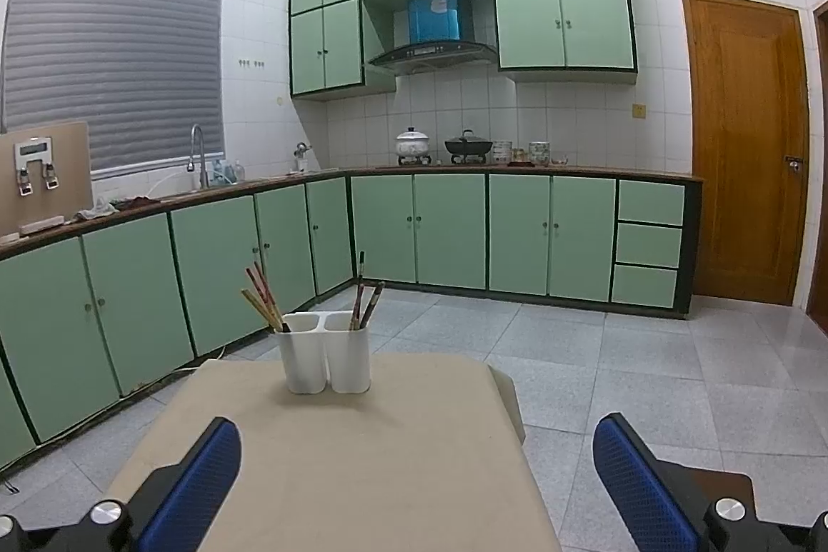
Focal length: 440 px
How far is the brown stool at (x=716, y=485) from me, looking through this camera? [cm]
74.7
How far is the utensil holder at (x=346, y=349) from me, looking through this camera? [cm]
69.6
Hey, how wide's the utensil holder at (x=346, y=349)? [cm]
7.2
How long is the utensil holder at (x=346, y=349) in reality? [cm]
14.1
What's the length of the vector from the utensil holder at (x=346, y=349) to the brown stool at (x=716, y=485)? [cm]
85.3
